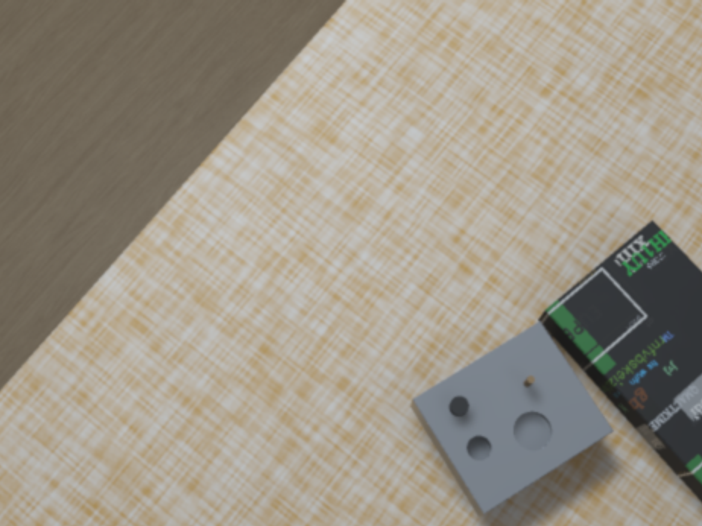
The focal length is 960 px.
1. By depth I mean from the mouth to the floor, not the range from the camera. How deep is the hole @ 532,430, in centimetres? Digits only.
0.6
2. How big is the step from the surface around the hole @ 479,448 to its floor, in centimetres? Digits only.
0.9
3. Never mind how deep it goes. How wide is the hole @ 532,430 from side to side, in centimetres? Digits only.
2.1
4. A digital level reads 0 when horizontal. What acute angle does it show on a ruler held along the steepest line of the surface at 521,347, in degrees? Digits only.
0
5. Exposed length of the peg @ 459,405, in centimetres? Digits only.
0.7
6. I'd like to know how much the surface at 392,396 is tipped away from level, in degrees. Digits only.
0
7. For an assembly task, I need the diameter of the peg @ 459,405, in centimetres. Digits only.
1.0
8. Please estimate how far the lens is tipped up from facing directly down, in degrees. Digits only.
17
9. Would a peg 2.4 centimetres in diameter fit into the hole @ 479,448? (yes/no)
no
